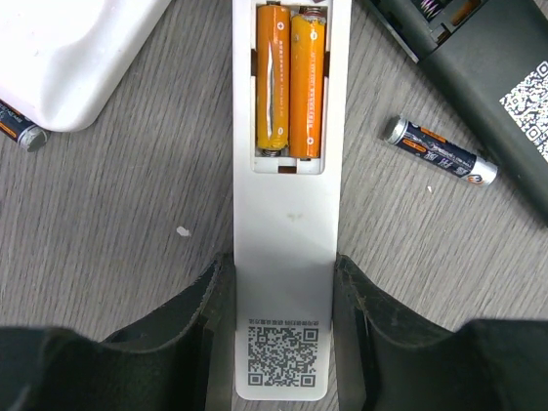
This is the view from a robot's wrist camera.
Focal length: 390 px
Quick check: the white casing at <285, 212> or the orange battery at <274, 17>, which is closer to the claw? Of the white casing at <285, 212> and the orange battery at <274, 17>, the one the claw is nearest to is the white casing.
